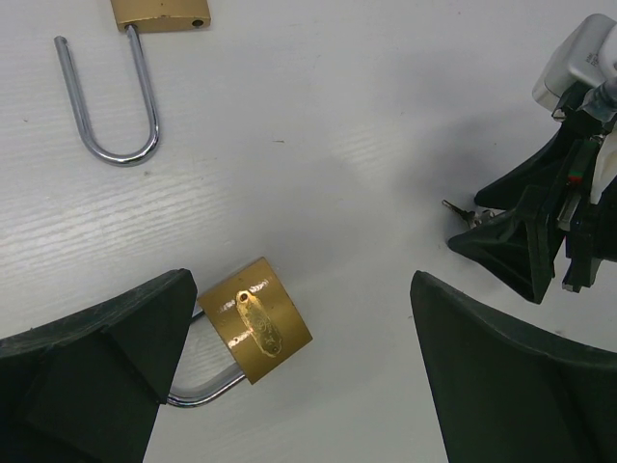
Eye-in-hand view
In the image, the sideways direction away from the curved steel shackle at pixel 140,156 for the gripper is right.
For the brass padlock at pixel 254,315 to line up with the gripper, a person would need to move it in this view to the right.
In image terms, the vertical direction the curved steel shackle at pixel 140,156 must move to reach the brass padlock at pixel 254,315 is down.
